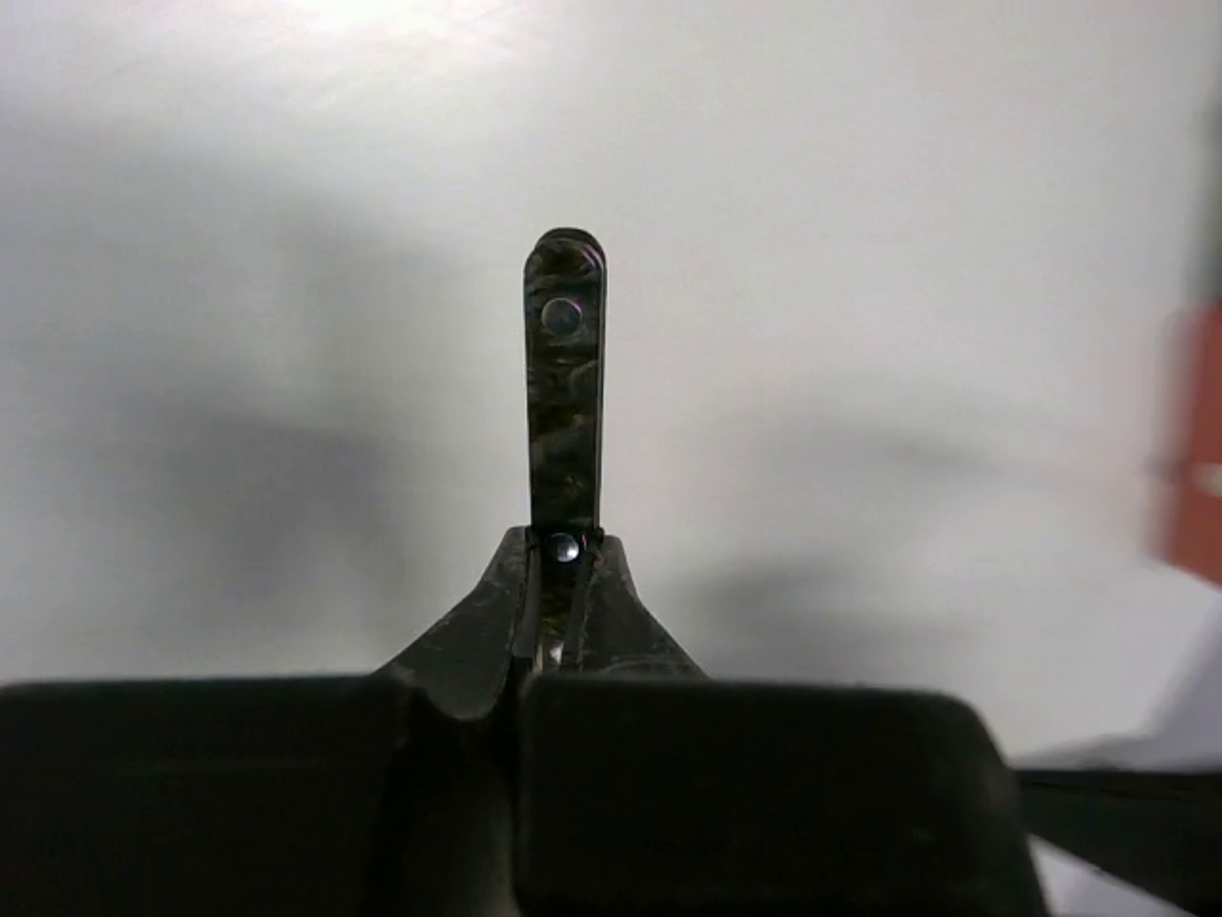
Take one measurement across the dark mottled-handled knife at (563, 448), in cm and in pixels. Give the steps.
Real span ~ 1.2 cm
Endpoints: (529, 448), (600, 450)
Span in pixels = sqrt((600 - 529)**2 + (450 - 448)**2) = 71 px
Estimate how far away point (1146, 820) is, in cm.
17.7
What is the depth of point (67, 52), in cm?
14.6
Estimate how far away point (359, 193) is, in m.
0.18
